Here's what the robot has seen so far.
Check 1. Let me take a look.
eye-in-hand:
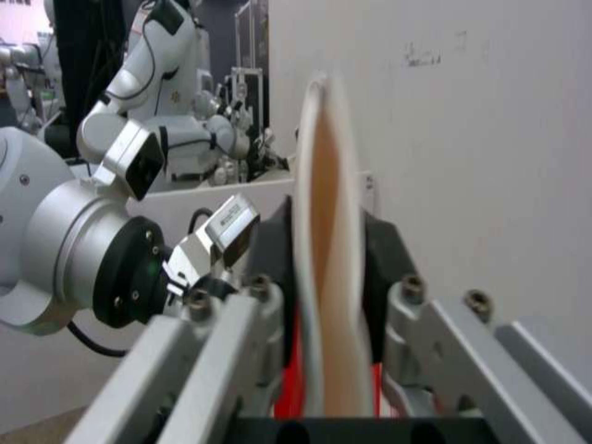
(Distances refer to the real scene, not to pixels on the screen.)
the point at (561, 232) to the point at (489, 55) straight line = 306 mm
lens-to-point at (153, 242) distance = 235 mm
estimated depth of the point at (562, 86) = 526 mm
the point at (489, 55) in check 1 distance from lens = 637 mm
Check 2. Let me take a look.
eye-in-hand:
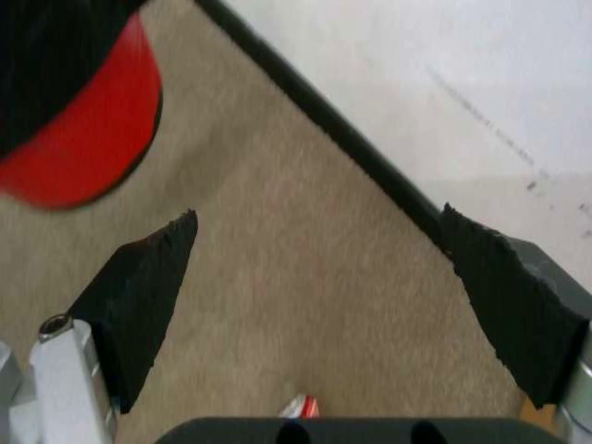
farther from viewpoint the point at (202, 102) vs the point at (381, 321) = the point at (202, 102)
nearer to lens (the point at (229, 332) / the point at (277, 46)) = the point at (229, 332)
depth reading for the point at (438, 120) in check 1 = 772 mm
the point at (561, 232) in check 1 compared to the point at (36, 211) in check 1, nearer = the point at (36, 211) in check 1
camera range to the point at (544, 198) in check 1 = 566 mm
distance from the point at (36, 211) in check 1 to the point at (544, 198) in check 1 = 748 mm
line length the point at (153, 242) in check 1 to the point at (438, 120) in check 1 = 751 mm
